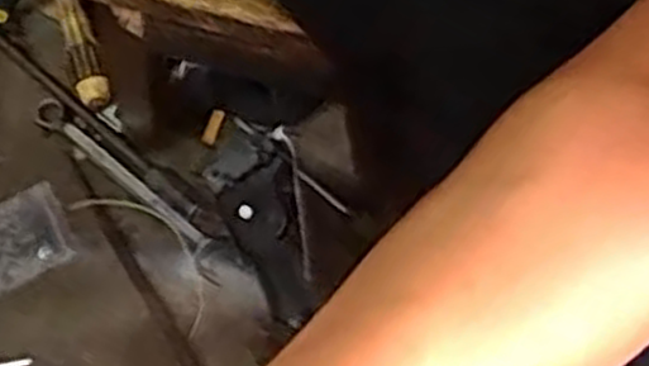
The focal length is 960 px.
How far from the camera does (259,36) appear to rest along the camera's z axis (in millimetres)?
525

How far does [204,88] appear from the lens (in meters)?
0.778

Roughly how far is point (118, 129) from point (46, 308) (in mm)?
152

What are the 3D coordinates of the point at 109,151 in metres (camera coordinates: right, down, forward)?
(-0.172, -0.025, 0.763)

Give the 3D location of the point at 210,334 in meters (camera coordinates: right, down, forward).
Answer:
(-0.085, 0.113, 0.718)

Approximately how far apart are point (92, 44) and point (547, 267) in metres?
0.563

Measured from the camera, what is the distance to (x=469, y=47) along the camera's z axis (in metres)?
0.426

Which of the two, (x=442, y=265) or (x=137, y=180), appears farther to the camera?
(x=137, y=180)

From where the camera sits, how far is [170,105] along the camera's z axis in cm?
77.4

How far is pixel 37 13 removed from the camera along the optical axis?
32.03 inches

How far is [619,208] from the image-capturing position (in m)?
0.295

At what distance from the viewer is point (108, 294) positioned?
728 millimetres

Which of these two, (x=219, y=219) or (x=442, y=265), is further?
(x=219, y=219)

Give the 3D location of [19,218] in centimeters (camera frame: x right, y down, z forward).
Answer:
(-23.9, 2.8, 75.0)

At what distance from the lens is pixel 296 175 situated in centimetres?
73.8

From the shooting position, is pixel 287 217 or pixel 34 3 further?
pixel 34 3

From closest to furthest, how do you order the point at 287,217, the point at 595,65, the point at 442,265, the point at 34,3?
1. the point at 442,265
2. the point at 595,65
3. the point at 287,217
4. the point at 34,3

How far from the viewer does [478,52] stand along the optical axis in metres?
0.425

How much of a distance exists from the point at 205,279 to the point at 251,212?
0.063 meters

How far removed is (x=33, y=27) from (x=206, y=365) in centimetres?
33.0

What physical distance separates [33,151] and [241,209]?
180 millimetres

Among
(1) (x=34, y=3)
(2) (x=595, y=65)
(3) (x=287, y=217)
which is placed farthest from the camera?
(1) (x=34, y=3)

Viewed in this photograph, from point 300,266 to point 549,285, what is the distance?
1.419ft
